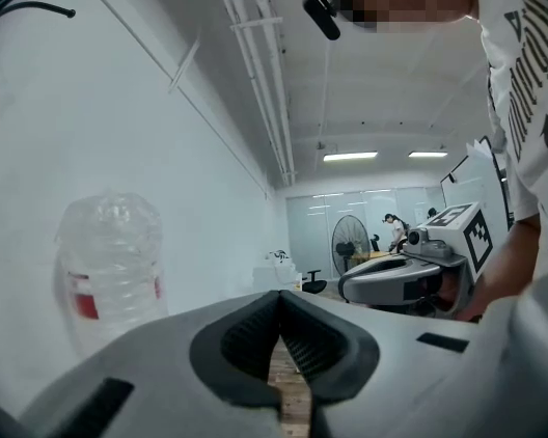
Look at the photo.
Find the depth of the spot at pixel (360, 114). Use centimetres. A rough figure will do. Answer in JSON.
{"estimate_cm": 249}

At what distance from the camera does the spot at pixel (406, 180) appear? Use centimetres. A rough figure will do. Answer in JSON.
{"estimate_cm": 327}

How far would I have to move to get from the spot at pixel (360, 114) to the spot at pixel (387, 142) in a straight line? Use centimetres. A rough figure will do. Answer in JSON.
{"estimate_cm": 114}

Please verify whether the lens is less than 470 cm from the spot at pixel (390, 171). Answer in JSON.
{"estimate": true}

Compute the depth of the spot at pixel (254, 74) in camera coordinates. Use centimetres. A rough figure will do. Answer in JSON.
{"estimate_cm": 113}

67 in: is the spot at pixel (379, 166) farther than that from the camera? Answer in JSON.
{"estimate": true}

